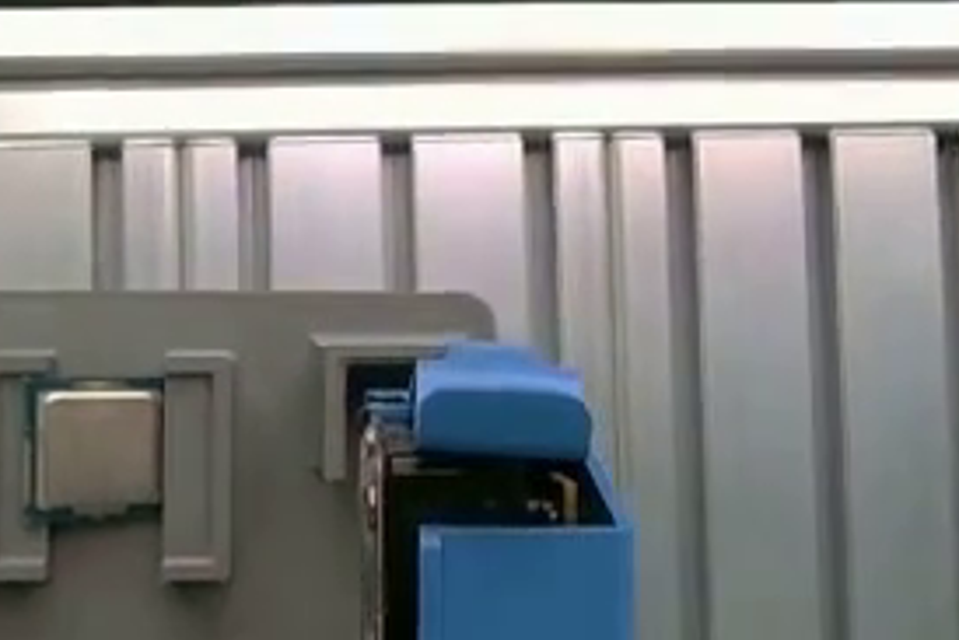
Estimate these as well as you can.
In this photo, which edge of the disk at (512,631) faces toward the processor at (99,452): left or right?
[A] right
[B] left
B
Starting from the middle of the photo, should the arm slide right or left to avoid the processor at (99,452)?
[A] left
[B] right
B
